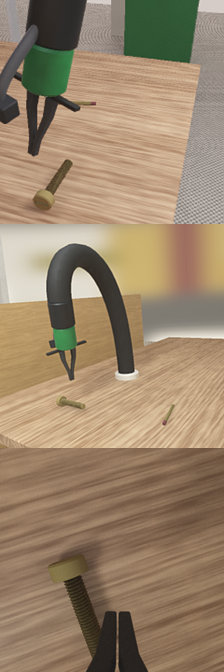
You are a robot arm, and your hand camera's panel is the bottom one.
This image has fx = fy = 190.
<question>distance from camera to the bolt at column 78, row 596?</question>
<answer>The bolt at column 78, row 596 has a depth from the camera of 6.0 inches.</answer>
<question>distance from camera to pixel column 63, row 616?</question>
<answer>Pixel column 63, row 616 has a depth from the camera of 6.9 inches.</answer>
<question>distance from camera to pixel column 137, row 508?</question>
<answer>Pixel column 137, row 508 has a depth from the camera of 6.7 inches.</answer>
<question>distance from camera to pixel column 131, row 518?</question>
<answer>Pixel column 131, row 518 has a depth from the camera of 6.7 inches.</answer>
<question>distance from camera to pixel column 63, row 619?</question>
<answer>Pixel column 63, row 619 has a depth from the camera of 6.9 inches.</answer>
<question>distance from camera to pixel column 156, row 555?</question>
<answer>Pixel column 156, row 555 has a depth from the camera of 7.0 inches.</answer>
